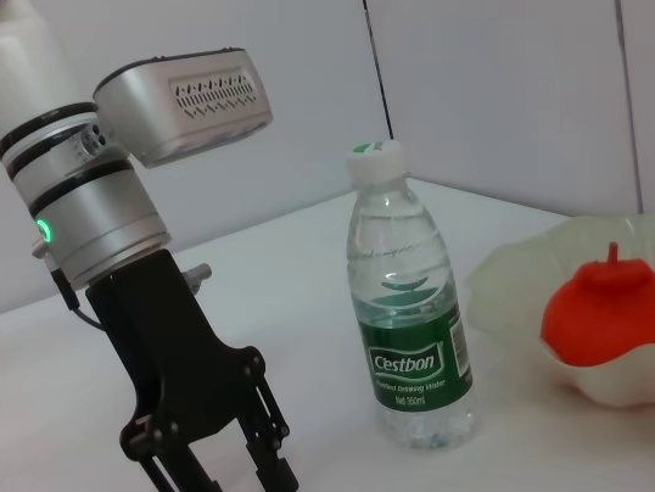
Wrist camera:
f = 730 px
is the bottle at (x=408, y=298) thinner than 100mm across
yes
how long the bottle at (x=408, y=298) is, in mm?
178mm
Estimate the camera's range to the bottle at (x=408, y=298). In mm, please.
408mm
